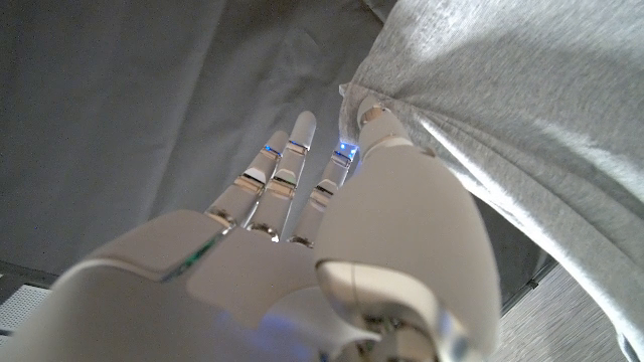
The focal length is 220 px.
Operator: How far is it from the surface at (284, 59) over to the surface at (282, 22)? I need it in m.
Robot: 0.049
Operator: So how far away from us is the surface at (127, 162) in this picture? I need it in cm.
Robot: 40.1
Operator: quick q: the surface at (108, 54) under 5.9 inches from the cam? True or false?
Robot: False
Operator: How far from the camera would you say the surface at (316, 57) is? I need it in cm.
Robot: 38.3
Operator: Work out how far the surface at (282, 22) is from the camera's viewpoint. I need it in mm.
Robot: 355
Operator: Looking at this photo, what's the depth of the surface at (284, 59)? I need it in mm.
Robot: 375
